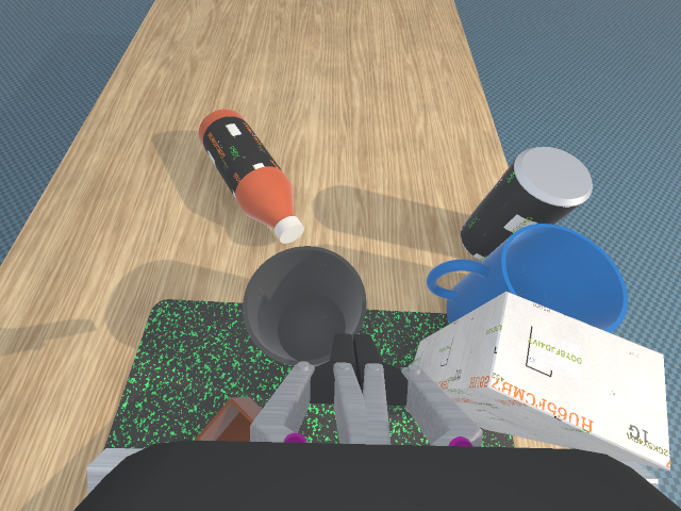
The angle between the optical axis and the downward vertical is 26°.
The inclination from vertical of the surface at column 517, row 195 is 0°.
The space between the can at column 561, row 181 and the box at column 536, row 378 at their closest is 119 mm.
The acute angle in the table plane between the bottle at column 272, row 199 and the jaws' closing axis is 55°.
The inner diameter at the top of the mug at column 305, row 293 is 83 mm.
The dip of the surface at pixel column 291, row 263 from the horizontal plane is 86°.
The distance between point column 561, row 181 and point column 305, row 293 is 251 mm.
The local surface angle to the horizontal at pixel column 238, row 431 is 0°.
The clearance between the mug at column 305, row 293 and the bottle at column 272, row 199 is 55 mm.
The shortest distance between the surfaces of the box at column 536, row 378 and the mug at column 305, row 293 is 40 mm.
